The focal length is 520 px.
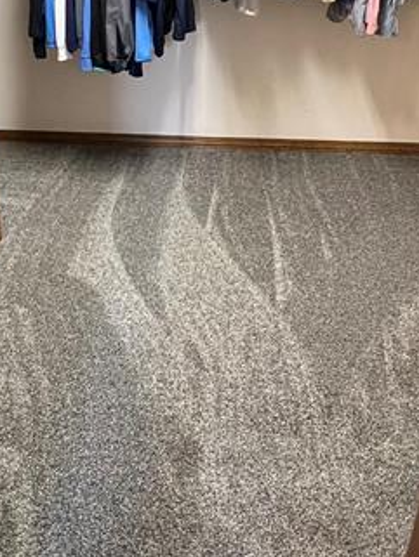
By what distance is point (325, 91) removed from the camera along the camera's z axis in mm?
2791

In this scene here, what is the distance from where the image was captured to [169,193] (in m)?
2.59

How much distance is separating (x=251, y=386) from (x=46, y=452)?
0.60 m

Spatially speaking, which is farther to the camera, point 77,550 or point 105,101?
point 105,101

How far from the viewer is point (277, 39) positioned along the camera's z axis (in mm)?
2597

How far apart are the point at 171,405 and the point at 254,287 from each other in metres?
0.60

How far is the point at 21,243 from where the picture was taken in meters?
2.22

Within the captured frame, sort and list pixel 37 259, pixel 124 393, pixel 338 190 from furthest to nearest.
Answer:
pixel 338 190 → pixel 37 259 → pixel 124 393

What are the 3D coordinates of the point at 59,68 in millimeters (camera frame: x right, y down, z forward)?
(-858, -1206, 2743)

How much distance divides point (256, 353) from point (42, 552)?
2.60ft

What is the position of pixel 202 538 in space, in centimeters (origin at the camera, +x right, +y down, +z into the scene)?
(-2, 54, 138)

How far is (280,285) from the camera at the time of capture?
6.81 ft

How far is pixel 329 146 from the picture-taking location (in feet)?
9.81

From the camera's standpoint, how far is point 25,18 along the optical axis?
255cm

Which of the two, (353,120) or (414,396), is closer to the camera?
(414,396)

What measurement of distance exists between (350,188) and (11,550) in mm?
2041

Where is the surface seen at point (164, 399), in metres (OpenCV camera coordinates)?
(-0.14, 0.31, 1.67)

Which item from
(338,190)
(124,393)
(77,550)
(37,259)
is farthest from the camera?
(338,190)

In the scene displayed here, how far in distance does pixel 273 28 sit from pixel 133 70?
85 centimetres

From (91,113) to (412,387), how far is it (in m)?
2.15

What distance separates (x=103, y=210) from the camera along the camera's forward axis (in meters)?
2.44

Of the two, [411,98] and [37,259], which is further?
[411,98]

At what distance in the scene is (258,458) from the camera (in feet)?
5.06
